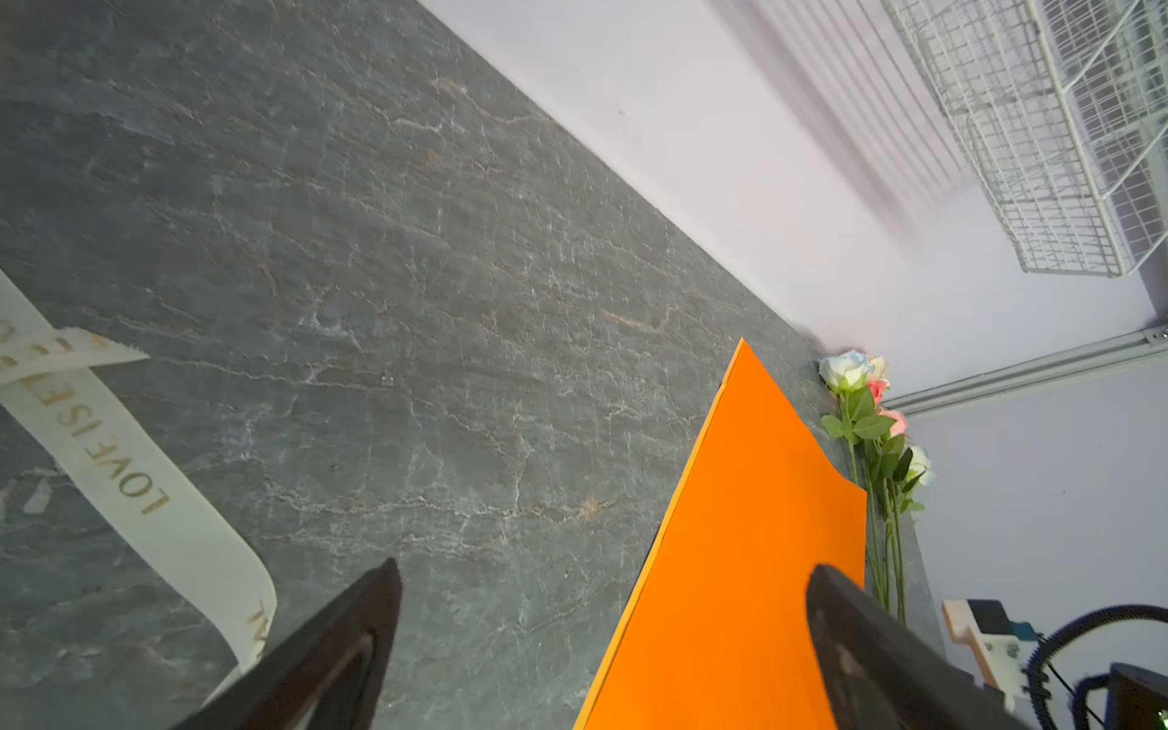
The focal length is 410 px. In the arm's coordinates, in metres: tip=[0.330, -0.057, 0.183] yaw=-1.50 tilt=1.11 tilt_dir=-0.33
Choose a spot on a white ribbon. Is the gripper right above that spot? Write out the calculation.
White ribbon: pixel (111, 472)
Where the gripper would land: (381, 601)
Offset right in the image: about -0.114 m
Offset up in the image: about 0.044 m
Image right, in the arm's axes = (cos(yaw), sin(yaw)) = (cos(-1.50), sin(-1.50)) = (0.071, -0.997)
Image up, in the arm's axes = (-sin(yaw), cos(yaw)) = (0.997, 0.071)
Move = offset right * image right + offset up * image up = -0.114 * (0.071, -0.997) + 0.044 * (0.997, 0.071) = (0.036, 0.117) m
Target = tip + move = (0.330, -0.057) + (0.036, 0.117) = (0.366, 0.060) m
Length of the move = sqrt(0.036^2 + 0.117^2) = 0.122 m
Lined up (within 0.02 m)? 0.122 >= 0.02, so no
